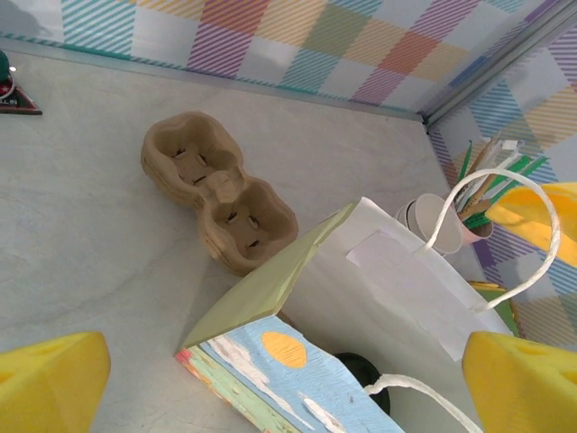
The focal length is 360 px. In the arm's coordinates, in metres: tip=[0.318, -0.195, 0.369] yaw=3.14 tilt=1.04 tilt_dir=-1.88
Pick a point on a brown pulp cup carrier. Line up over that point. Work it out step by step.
Brown pulp cup carrier: at (216, 189)
Spot straight below the gripper: (129, 399)
Offset right in the image ≈ 0.046 m
Offset up in the image ≈ 0.218 m
Image right, in the arm's axes = (cos(yaw), sin(yaw)) = (cos(3.14), sin(3.14)) = (-1.000, 0.002)
Image up, in the arm's axes = (-sin(yaw), cos(yaw)) = (-0.002, -1.000)
Move = offset right × image right + offset up × image up = 0.046 × (-1.000, 0.002) + 0.218 × (-0.002, -1.000) = (-0.046, -0.218) m
New position = tip + move = (0.318, -0.195) + (-0.046, -0.218) = (0.272, -0.413) m
Length of the move = √((-0.046)² + (-0.218)²) = 0.223 m
Lined up to begin with (within 0.02 m)? 0.223 ≥ 0.02, so no
